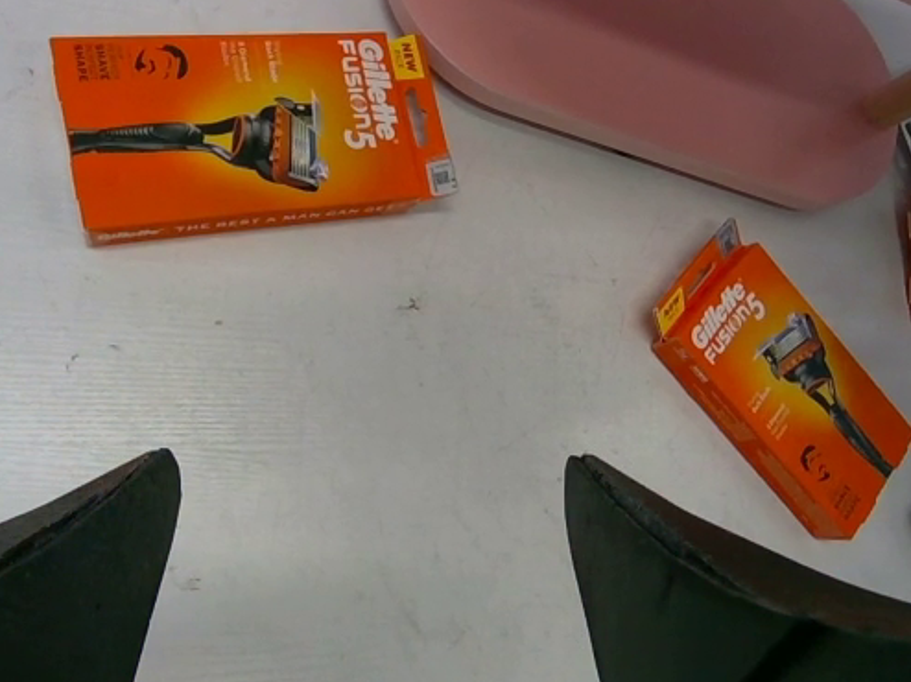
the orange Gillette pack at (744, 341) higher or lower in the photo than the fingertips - Higher.
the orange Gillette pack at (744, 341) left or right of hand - Right.
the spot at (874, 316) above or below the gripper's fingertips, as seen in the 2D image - Above.
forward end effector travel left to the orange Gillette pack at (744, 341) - 226 mm.
